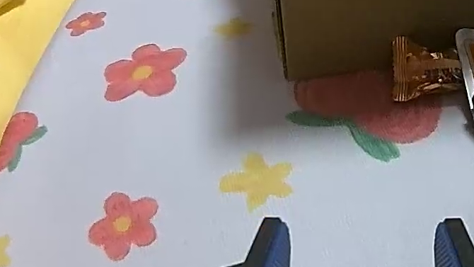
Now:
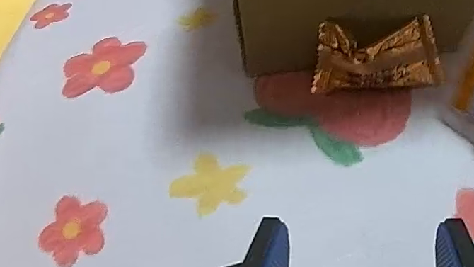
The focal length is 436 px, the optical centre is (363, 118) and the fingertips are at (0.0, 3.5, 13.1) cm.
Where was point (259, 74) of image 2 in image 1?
[298, 78]
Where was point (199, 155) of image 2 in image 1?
[246, 153]
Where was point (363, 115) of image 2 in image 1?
[398, 115]
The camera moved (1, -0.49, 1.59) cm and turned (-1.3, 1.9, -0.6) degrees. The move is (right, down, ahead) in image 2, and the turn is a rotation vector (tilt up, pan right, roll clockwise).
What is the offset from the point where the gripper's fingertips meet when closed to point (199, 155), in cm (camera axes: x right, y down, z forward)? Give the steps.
Match in image 1: (246, 153)
Lens distortion: too large to triangulate
Estimated depth: about 18.1 cm
Right of the camera: about -7.2 cm
Down from the camera: about 1.6 cm
From the fingertips = (right, down, depth) - fingertips = (-7.2, 1.6, 18.1) - (0.0, 3.5, 13.1) = (-7.2, -1.9, 5.0) cm
Between the fingers? no
